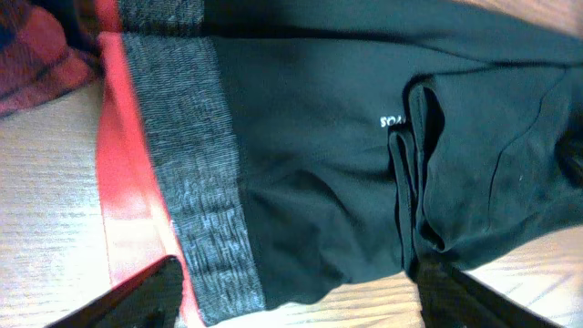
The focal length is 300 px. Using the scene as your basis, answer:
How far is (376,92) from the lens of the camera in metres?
0.216

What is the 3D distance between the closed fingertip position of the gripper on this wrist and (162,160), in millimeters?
101

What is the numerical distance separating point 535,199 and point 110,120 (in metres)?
0.392

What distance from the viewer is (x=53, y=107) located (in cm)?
14.2

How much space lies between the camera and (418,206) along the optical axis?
9.92 inches

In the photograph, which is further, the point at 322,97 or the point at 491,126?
the point at 491,126

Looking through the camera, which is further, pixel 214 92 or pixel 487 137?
pixel 487 137

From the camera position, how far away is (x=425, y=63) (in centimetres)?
22.7

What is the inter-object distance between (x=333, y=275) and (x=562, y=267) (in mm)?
349

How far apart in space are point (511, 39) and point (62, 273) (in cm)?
36.8

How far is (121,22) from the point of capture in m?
0.145

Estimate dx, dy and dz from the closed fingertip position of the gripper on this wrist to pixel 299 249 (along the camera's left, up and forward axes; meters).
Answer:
(-0.005, -0.026, 0.115)

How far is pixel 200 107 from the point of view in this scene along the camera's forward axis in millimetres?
166

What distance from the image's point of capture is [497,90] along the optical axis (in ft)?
0.856

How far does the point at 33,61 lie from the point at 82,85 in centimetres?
2.1

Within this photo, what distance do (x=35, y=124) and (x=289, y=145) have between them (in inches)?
5.24

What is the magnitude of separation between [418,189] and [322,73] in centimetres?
13.0

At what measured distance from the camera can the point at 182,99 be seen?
0.528 feet

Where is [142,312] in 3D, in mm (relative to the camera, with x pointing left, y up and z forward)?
(37, -37, 72)

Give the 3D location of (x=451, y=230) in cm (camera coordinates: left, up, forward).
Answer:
(-14.6, -6.1, 27.3)

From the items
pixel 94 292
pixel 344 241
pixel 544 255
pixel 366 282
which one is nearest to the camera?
pixel 94 292

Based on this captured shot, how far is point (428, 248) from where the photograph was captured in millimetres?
268

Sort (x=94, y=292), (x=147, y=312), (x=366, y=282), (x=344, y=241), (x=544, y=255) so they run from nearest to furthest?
(x=147, y=312), (x=94, y=292), (x=344, y=241), (x=366, y=282), (x=544, y=255)

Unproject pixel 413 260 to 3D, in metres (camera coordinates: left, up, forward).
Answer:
(-0.106, -0.085, 0.262)

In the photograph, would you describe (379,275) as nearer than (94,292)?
No

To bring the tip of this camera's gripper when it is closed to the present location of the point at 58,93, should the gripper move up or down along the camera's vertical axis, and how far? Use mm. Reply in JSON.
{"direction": "up", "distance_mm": 60}

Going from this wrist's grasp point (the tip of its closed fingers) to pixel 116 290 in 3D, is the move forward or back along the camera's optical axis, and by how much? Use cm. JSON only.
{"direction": "back", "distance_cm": 2.7}
